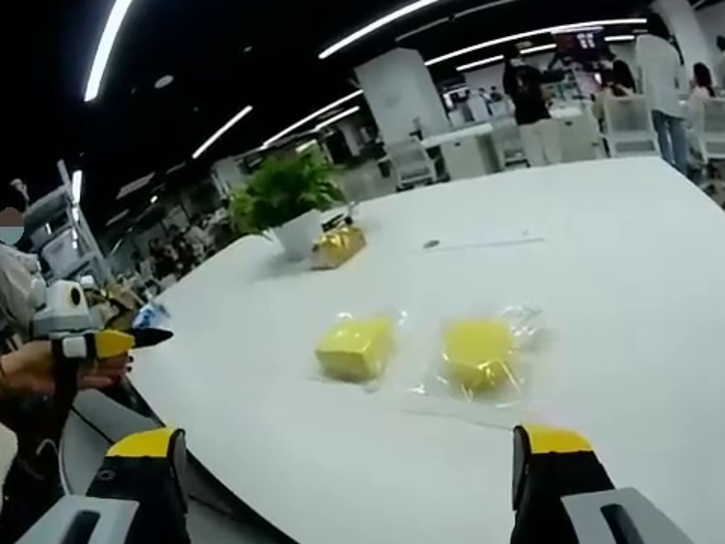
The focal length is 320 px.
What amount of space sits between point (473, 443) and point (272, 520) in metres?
0.208

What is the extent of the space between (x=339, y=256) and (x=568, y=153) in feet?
8.850

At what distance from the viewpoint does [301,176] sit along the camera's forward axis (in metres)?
0.900

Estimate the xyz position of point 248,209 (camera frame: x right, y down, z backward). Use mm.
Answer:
(-347, -196, -923)

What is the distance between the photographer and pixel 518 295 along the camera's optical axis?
415 mm

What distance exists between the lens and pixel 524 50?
14.145ft

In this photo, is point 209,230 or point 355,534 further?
point 209,230

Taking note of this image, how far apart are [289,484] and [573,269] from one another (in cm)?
47.5

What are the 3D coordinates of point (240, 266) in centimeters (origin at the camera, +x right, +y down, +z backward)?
(-52.9, -2.8, -132.3)

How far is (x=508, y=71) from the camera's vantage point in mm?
2210

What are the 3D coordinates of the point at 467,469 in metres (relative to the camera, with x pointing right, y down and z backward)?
(0.092, 0.166, -0.224)

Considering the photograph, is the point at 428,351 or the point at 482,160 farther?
the point at 482,160

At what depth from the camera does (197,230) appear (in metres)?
5.629

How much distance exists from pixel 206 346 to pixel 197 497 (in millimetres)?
450

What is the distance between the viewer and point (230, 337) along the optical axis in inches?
26.54

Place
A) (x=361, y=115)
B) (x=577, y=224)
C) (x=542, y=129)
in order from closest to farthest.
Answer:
(x=577, y=224) → (x=542, y=129) → (x=361, y=115)

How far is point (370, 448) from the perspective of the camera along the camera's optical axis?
0.938 ft

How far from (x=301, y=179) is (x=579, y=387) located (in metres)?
0.856

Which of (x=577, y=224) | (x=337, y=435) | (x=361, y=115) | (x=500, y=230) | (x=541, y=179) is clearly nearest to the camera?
(x=337, y=435)

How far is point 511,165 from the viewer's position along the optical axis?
2869 mm

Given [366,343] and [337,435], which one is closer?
[337,435]

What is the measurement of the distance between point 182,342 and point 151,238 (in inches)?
232.93

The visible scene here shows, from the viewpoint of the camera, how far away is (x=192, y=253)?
18.607 ft
